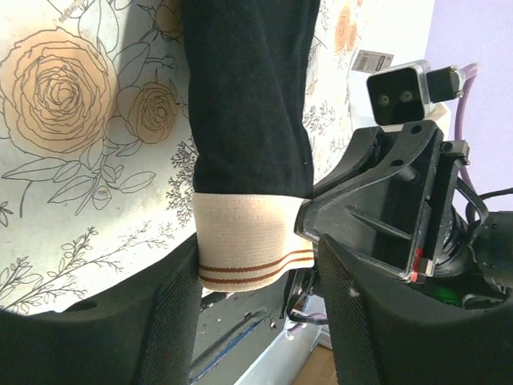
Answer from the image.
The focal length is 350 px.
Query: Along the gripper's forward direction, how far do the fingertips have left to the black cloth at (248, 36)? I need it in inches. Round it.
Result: 2 inches
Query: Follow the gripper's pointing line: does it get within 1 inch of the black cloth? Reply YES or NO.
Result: NO
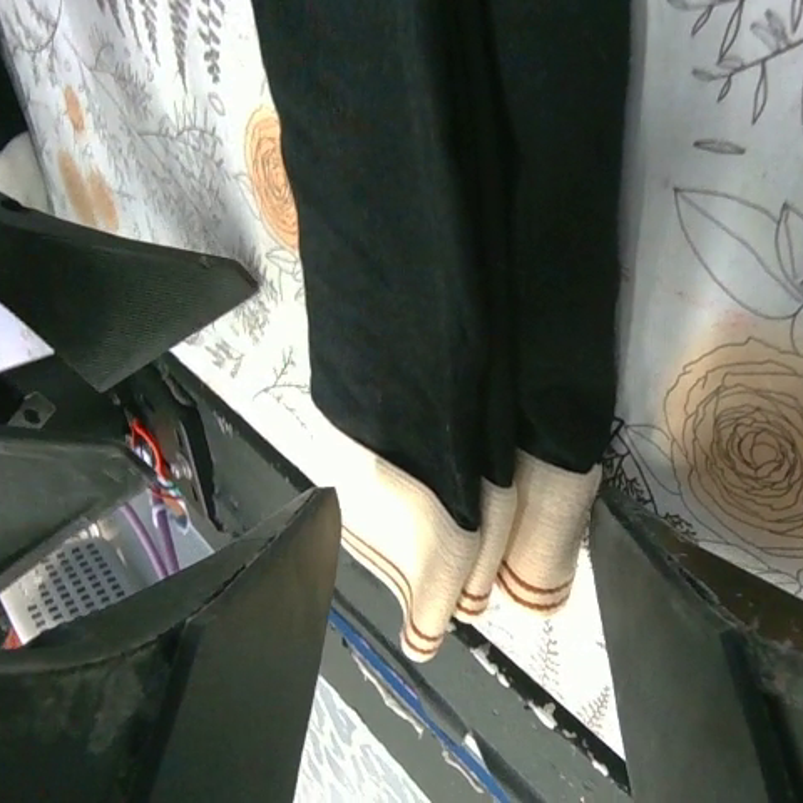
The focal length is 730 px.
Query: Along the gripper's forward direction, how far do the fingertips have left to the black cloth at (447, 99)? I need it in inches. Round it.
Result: 1 inch
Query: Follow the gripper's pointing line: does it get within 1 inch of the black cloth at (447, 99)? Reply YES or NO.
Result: NO
